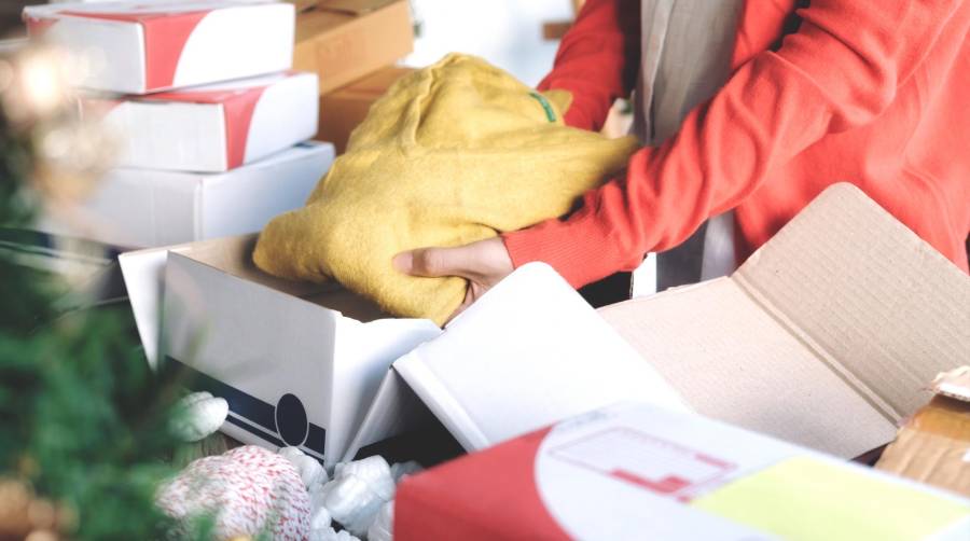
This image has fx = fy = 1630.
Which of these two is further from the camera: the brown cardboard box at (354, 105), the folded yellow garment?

brown cardboard box

